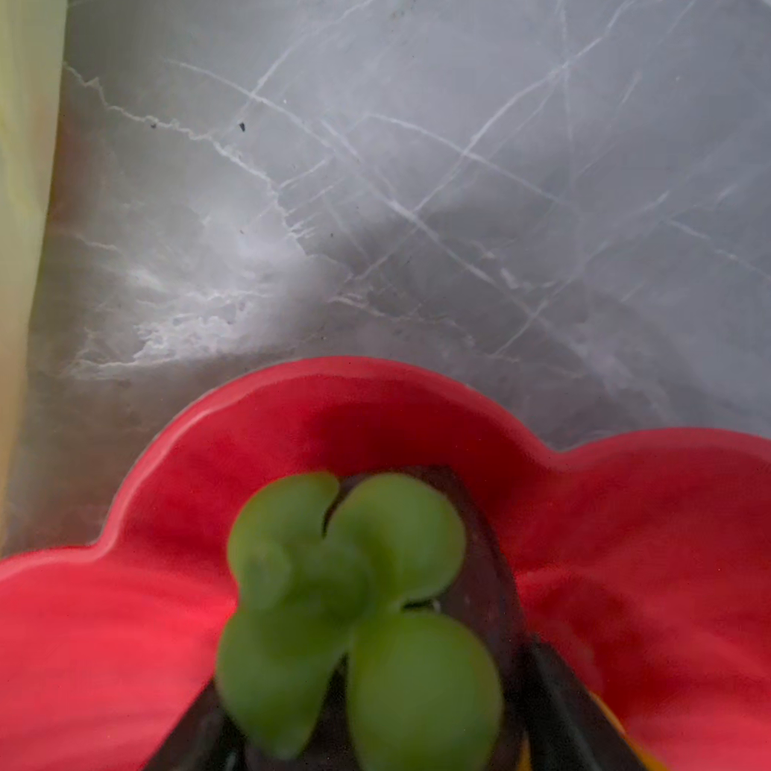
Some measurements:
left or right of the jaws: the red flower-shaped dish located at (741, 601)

right

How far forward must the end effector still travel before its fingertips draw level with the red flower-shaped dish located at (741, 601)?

0.6 in

